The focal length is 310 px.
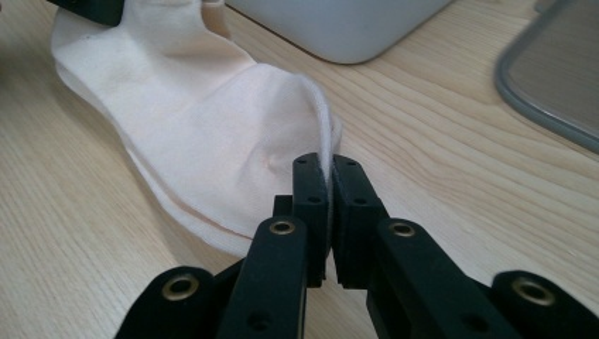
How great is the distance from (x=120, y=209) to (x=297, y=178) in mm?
101

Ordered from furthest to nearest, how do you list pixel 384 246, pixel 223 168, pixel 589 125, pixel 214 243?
1. pixel 589 125
2. pixel 223 168
3. pixel 214 243
4. pixel 384 246

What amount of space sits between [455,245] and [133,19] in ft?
0.62

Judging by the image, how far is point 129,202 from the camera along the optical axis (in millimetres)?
143

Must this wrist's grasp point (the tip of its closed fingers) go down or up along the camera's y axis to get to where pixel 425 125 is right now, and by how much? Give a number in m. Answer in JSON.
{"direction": "up", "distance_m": 0.030}

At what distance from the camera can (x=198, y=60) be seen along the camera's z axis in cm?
16.3

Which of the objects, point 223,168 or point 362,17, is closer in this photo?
point 223,168

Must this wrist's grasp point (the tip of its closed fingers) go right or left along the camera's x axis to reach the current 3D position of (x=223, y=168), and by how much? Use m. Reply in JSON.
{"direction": "left", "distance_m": 0.039}

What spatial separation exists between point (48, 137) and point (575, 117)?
0.28 m

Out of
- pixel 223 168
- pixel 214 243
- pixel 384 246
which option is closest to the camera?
pixel 384 246

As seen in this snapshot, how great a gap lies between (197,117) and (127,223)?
0.192 ft

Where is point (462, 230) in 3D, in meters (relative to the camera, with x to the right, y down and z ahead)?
(0.070, 0.026, 0.131)

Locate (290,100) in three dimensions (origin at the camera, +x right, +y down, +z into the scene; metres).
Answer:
(-0.004, -0.029, 0.132)

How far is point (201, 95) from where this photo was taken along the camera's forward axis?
0.16 meters

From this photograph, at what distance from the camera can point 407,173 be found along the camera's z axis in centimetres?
14.7

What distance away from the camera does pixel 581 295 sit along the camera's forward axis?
0.379ft

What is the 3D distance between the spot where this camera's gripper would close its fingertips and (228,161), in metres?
0.04

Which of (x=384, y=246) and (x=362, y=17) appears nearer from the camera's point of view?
(x=384, y=246)

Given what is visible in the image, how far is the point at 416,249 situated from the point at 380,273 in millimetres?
13

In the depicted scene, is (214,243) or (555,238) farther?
(555,238)

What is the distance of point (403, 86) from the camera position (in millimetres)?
180

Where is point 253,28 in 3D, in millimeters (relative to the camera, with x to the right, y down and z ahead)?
(-32, -99, 216)

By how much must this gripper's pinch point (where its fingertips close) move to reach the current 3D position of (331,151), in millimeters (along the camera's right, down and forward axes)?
(2, -12, -10)

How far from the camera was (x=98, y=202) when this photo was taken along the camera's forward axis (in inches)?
5.66

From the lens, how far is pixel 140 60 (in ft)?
0.53

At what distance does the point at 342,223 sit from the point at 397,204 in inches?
2.80

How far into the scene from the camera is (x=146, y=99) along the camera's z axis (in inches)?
6.29
